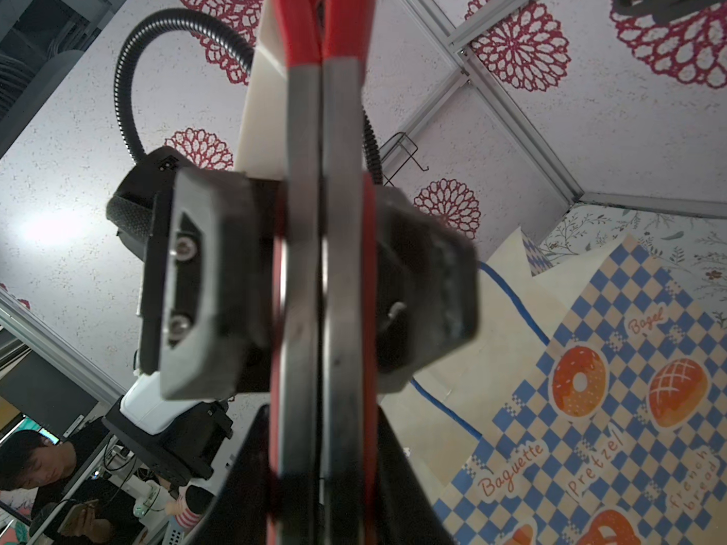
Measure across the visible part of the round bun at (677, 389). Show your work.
Actual size: about 5.3 cm
Edges: (651, 416), (701, 366)
Apparent size = sqrt((701 - 651)^2 + (416 - 366)^2) = 71 px
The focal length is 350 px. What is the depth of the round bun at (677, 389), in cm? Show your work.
Distance = focal length * actual size / apparent size = 350 * 5.3 / 71 = 26.1 cm
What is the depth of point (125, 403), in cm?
37.9
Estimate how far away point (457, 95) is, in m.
0.751
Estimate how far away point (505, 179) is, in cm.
79.7
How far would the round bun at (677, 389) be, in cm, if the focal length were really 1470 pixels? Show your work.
Distance = focal length * actual size / apparent size = 1470 * 5.3 / 71 = 109.7 cm
